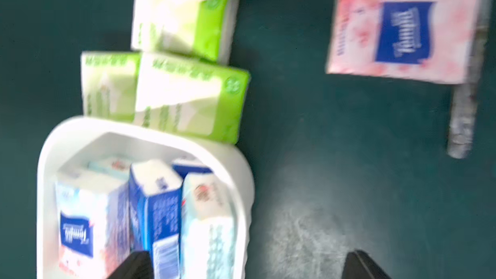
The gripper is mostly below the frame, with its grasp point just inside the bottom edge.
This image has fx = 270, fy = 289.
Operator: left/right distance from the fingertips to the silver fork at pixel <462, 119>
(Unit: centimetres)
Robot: Right by 14 centimetres
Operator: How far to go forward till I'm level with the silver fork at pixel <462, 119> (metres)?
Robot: 0.09 metres
